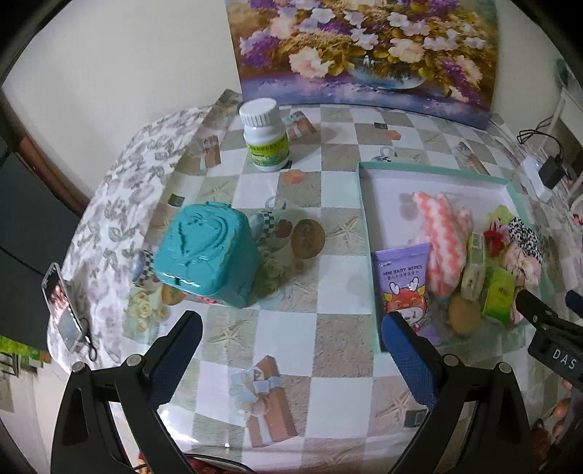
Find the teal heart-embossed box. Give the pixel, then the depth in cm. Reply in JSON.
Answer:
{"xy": [204, 251], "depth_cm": 17.0}

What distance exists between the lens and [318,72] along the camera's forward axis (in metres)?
0.340

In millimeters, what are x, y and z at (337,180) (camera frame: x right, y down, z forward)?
(66, -97, 295)

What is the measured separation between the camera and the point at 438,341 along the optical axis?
0.547 ft

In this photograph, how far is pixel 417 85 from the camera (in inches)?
12.33

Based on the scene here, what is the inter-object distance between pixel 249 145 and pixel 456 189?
31.1cm

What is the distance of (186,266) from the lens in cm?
16.7

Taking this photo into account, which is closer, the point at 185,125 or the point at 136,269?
the point at 136,269

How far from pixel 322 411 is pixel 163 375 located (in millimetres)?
175

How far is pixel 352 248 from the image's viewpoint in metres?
0.249

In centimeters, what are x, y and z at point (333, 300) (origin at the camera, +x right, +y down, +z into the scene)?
(4.5, 5.2, 22.7)

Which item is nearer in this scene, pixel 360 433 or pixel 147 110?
pixel 360 433

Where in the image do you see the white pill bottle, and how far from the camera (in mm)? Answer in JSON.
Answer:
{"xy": [263, 134], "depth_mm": 257}

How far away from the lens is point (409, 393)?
168 millimetres

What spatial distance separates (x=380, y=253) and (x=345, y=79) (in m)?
0.369

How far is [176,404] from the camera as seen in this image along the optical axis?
18.8 cm

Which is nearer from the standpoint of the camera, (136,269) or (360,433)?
(360,433)

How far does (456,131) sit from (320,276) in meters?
0.428

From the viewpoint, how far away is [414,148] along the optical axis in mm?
309
